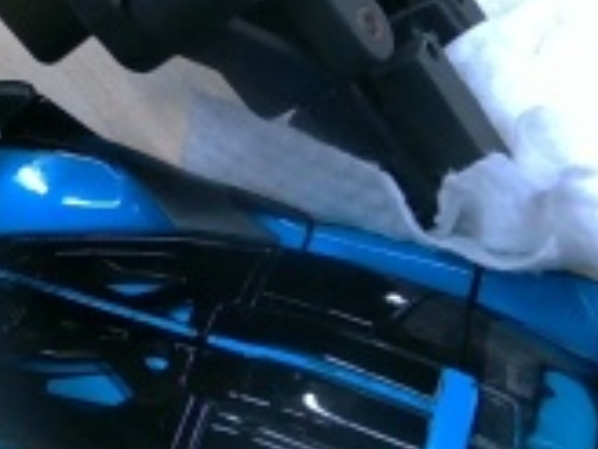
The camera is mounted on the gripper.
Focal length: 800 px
the surface at <114, 235> depth: 4.3 inches
estimated depth of the toy car at <268, 436>: 3.4 inches
the surface at <435, 151> depth value: 4.3 inches
farther object (the surface at <9, 359> | the surface at <180, 147>): the surface at <180, 147>
